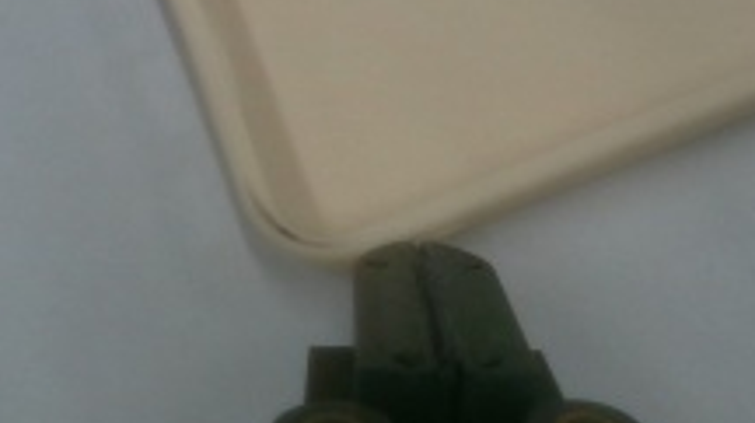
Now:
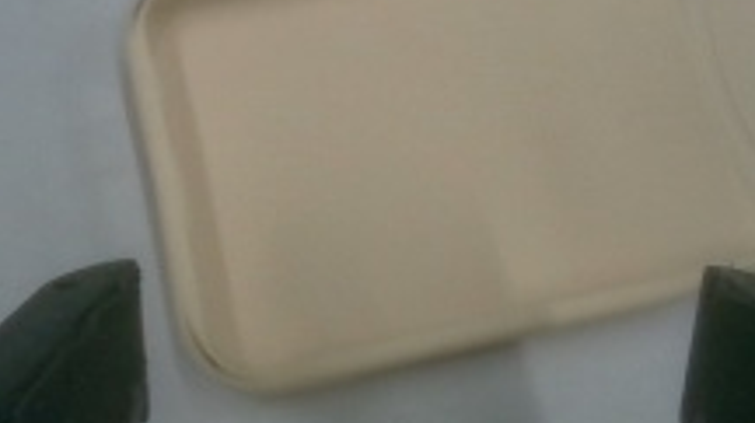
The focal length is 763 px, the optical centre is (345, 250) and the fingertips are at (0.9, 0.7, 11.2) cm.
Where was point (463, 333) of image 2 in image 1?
[580, 152]
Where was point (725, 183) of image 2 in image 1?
out of view
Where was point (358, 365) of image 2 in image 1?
[458, 208]
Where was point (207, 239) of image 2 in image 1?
[262, 103]
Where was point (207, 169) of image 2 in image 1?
[249, 26]
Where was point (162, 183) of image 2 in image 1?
[202, 53]
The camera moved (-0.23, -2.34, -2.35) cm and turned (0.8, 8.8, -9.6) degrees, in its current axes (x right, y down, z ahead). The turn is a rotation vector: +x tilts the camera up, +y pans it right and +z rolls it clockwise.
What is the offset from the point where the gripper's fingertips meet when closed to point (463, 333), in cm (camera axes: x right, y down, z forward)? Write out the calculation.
In image 1: (580, 152)
Lens distortion: small
With the camera's turn undone = (580, 152) rotated by (-0.8, -8.8, 9.6) degrees = (468, 196)
Disparity in y = 196 − 333 = -137 px
Pixels from centre = 196 − 250 = -54 px
Depth = (focal length × move down − pixels from centre × move ahead) / disparity = (763 × (-2.34) − (-54) × (-2.35)) / (-137) = (-1785.42 − 126.9) / (-137) = -1912.32 / (-137) = 14.0 cm
Right of the camera = (x − centre x) × depth / focal length = (463 − 345) × 14.0 / 763 = 2.2 cm
Down from the camera = (y − centre y) × depth / focal length = (333 − 250) × 14.0 / 763 = 1.5 cm
From the fingertips = (right, down, depth) − fingertips = (2.2, 1.5, 14.0) − (0.9, 0.7, 11.2) = (1.3, 0.8, 2.8) cm
Between the fingers? no
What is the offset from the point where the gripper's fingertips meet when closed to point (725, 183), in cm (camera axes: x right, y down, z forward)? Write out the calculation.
In image 1: out of view, so can't triangulate
Estimated depth ≈ 14.9 cm
Right of the camera = (x − centre x) × depth / focal length = (725 − 345) × 14.9 / 763 = 7.4 cm
Down from the camera = (y − centre y) × depth / focal length = (183 − 250) × 14.9 / 763 = -1.3 cm
From the fingertips = (right, down, depth) − fingertips = (7.4, -1.3, 14.9) − (0.9, 0.7, 11.2) = (6.5, -2.0, 3.7) cm
Between the fingers? no
